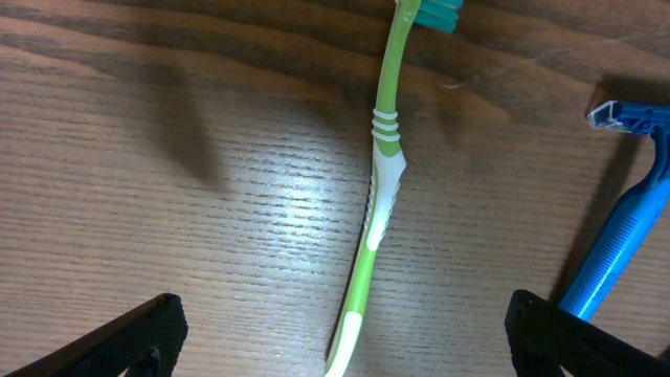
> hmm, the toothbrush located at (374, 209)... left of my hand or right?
right
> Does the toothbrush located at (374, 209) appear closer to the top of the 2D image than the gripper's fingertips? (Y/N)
Y.
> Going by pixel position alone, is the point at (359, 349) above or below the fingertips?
The point at (359, 349) appears below the fingertips in the shot.
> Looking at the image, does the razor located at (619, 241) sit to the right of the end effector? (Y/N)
Y.
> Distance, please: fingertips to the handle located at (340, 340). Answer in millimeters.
Around 62mm, I'd say.
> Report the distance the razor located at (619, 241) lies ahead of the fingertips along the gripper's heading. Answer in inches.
1.3in from the fingertips.
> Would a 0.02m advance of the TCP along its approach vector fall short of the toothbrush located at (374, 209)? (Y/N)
Y.
